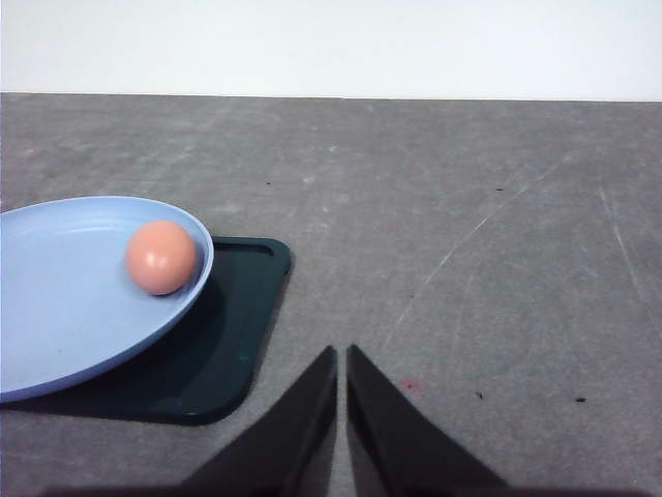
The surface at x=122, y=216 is 22 millimeters above the table.
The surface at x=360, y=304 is 0 millimeters above the table.
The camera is 208 millimeters above the table.
